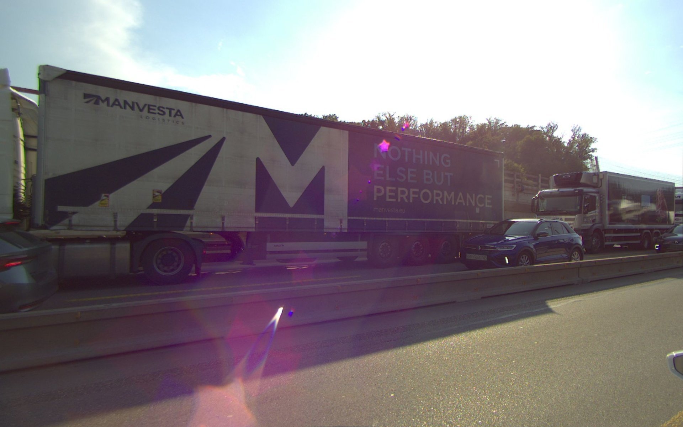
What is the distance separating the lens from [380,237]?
10.4m

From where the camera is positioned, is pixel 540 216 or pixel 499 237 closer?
pixel 499 237

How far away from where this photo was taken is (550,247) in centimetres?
988

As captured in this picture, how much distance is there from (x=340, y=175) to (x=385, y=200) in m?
1.68

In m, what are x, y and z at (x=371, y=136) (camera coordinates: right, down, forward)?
(0.80, -2.22, 10.19)

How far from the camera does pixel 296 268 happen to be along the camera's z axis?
9540mm

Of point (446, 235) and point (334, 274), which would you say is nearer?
point (334, 274)

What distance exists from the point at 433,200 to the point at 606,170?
38.2ft

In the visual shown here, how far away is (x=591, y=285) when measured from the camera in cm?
786

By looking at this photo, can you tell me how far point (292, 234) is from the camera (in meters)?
9.43

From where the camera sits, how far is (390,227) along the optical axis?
34.6 feet

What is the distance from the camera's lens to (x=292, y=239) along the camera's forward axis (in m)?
9.39

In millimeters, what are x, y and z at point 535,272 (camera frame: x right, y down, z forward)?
(4168, 1189, 7639)

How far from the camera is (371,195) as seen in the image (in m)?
10.2

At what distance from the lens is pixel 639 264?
10.5 meters

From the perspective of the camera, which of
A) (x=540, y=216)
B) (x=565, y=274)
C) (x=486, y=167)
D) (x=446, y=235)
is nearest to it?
(x=565, y=274)

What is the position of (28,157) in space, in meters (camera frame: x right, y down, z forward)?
(-7.30, -1.30, 8.10)

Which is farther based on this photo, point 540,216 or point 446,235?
point 540,216

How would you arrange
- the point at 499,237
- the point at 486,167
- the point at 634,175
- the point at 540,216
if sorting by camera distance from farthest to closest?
the point at 634,175 → the point at 540,216 → the point at 486,167 → the point at 499,237

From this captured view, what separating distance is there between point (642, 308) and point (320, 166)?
717 centimetres

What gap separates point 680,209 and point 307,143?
28221 millimetres

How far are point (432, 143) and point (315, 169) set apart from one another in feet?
14.6

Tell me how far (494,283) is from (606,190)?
1432 cm
